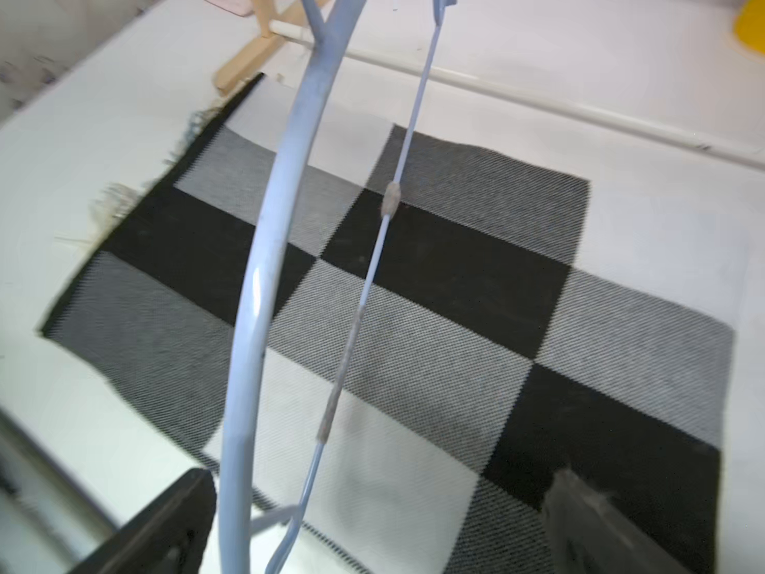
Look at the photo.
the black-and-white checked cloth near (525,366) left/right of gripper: right
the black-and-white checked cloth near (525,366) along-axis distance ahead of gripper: 4.6 inches
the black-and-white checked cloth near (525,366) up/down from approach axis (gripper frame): down: 2.0 inches
